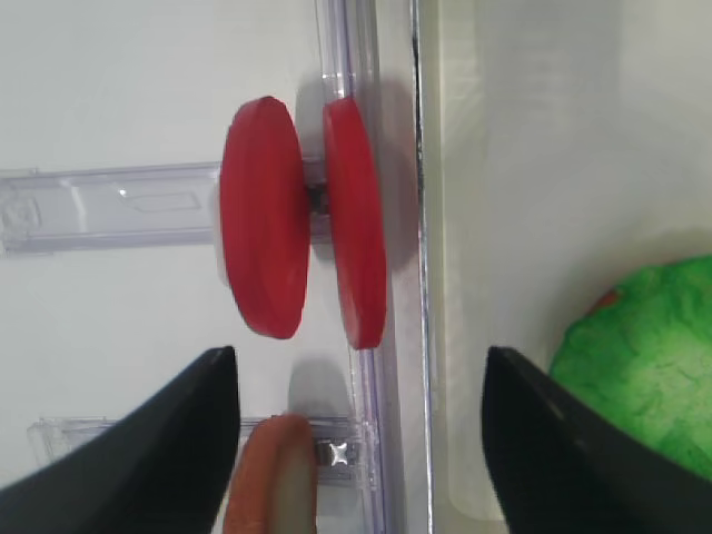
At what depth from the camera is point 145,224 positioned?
0.240 meters

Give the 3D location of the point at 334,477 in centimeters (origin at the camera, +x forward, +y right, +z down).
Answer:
(27.4, -1.2, 11.8)

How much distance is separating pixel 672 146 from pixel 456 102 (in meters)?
0.083

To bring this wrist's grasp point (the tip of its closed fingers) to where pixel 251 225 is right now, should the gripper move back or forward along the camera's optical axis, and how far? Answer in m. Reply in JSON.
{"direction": "forward", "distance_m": 0.028}

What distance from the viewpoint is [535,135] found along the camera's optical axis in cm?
21.4

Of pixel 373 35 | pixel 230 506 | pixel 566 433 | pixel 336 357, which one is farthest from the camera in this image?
pixel 336 357

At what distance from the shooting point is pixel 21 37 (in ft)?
0.721

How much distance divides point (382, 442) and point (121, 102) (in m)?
0.192

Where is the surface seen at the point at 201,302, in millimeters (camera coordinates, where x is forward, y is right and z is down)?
(250, -71, 27)

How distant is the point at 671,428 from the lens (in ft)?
0.745

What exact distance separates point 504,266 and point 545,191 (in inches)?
1.39

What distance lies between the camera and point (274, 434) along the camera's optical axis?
0.214m

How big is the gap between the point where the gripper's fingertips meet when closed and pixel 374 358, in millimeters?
134

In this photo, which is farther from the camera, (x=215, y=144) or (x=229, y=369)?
(x=215, y=144)

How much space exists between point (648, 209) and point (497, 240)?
59 millimetres

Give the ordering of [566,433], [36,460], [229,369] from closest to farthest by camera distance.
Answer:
[566,433] < [229,369] < [36,460]

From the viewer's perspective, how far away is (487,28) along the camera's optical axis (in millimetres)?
203

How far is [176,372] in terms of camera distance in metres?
0.264

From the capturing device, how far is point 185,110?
223 mm

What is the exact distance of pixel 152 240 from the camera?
0.243 meters

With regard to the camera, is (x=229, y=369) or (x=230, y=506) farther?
(x=230, y=506)

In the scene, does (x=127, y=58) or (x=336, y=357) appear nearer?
(x=127, y=58)

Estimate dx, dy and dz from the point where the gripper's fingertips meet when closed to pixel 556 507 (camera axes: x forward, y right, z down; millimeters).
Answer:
(-39, 29, 12)

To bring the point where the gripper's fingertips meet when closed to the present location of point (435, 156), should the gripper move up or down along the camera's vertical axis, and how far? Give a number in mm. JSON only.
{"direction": "up", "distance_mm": 63}

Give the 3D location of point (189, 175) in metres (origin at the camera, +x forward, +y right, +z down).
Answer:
(0.231, -0.071, -0.028)

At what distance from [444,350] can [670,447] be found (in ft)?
0.329

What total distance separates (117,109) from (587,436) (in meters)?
0.213
